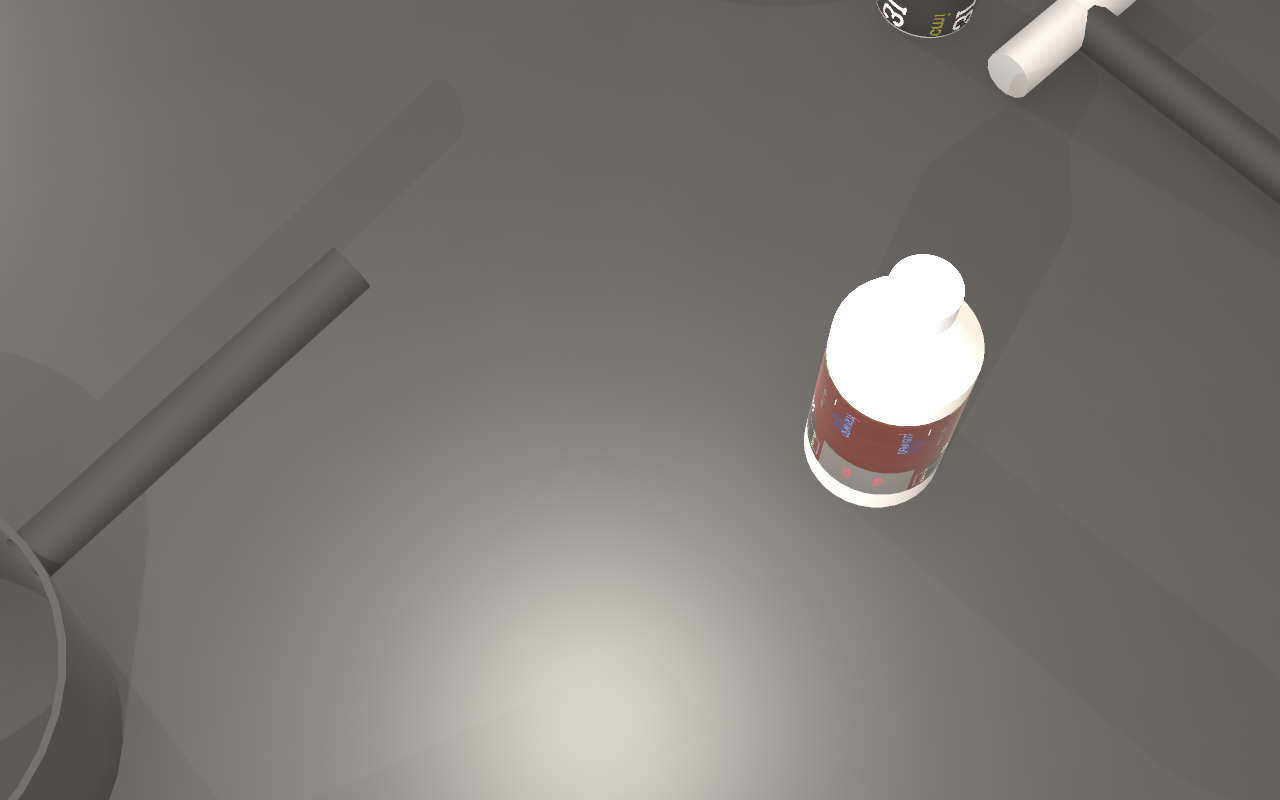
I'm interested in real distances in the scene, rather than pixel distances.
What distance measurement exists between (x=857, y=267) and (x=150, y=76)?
374 millimetres

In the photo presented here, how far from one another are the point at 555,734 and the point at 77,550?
8.32 inches

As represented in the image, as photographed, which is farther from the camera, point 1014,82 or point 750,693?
point 1014,82

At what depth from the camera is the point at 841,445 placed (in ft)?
2.42

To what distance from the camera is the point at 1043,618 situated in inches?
29.83

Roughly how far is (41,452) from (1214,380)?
549 mm

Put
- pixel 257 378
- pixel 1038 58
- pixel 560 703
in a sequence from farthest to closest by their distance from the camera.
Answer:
1. pixel 1038 58
2. pixel 560 703
3. pixel 257 378

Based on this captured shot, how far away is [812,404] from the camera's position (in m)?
0.76

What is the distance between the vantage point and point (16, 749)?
28.27 inches

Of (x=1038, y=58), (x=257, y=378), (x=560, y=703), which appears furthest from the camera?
(x=1038, y=58)

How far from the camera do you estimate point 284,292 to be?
68.8 centimetres

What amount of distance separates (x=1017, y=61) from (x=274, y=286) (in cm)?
38.6

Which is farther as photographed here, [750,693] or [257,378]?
[750,693]

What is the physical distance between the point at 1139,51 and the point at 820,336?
227 mm

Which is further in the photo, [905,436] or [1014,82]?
[1014,82]

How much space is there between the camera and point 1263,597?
2.507ft

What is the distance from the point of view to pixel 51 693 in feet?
2.39

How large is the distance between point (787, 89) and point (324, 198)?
243mm

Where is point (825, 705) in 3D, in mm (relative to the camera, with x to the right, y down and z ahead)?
(80, 132, 738)

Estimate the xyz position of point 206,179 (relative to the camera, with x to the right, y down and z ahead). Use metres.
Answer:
(-0.216, -0.110, 0.849)

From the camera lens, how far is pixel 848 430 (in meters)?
0.72

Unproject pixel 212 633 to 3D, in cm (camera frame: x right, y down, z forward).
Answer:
(-18.7, 10.2, 74.6)

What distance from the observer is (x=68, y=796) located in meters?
0.67
